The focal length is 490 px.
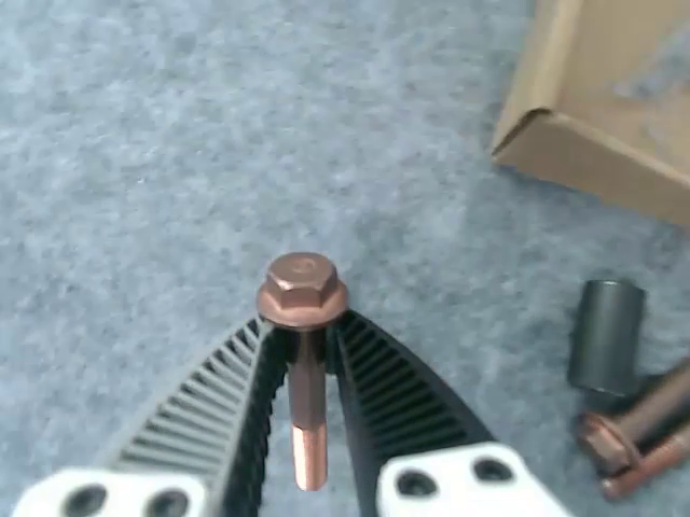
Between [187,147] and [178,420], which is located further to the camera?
[187,147]

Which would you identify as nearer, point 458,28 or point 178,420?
point 178,420

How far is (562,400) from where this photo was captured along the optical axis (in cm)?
16.4

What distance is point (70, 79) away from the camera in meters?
0.184

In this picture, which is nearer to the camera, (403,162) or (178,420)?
(178,420)

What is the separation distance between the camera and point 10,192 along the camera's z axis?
0.176m

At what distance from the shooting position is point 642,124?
0.173 metres

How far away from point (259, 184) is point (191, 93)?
0.044 meters

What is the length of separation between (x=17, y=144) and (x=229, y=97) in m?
0.080

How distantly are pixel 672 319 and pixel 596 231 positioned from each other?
0.040m

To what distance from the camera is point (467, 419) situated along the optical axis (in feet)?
0.292

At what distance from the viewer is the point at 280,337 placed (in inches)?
4.56

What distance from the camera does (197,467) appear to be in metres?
0.080

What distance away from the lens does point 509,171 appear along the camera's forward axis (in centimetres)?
17.5

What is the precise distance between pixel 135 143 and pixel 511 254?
0.464 ft

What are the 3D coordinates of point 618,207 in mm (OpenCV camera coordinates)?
(98, -19, 174)

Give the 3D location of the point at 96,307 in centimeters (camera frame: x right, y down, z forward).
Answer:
(-8.7, 1.6, 17.1)

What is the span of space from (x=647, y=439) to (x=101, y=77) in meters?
0.230

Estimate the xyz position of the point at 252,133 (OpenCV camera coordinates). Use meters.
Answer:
(-0.033, -0.047, 0.178)

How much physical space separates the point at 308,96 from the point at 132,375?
117 millimetres

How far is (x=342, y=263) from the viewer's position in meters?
0.171
